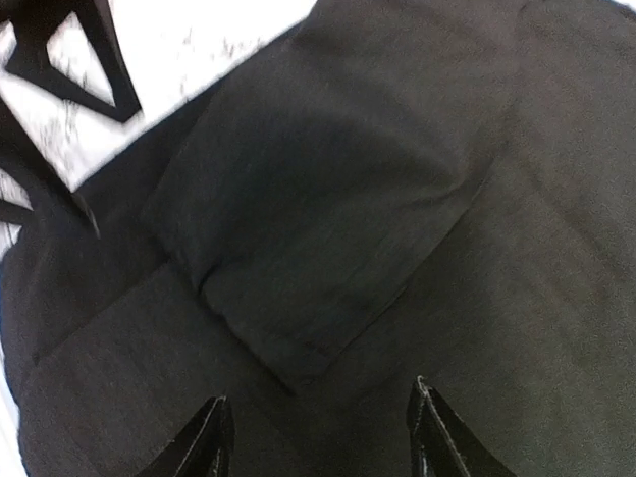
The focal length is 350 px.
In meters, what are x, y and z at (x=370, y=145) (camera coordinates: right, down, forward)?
(0.025, -0.044, 0.161)

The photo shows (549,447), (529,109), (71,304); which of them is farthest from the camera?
(529,109)

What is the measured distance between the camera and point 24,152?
0.224 ft

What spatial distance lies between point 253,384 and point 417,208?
0.354 ft

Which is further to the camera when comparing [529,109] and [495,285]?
[529,109]

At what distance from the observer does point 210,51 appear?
0.212 metres

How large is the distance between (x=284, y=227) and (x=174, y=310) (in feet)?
0.209

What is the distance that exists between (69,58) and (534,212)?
37.3cm

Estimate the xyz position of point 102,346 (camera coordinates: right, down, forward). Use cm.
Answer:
(-10.5, 5.3, 14.3)

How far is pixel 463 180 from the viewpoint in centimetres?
16.4

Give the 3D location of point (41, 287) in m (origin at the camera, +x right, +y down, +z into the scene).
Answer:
(-0.158, 0.029, 0.156)

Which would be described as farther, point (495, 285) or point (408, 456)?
point (495, 285)

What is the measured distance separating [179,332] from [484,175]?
0.167 m

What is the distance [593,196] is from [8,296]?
363 millimetres

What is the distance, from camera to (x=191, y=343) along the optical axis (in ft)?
0.473

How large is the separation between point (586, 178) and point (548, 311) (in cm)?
9.0

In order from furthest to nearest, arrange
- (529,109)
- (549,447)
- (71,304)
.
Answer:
(529,109) > (71,304) > (549,447)

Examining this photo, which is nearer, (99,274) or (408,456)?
(408,456)

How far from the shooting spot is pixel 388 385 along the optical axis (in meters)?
0.136

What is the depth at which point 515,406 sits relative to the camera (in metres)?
0.127

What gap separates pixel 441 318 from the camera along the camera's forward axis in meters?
0.143

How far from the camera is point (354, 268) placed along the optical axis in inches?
6.00

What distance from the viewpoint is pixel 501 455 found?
0.392 feet
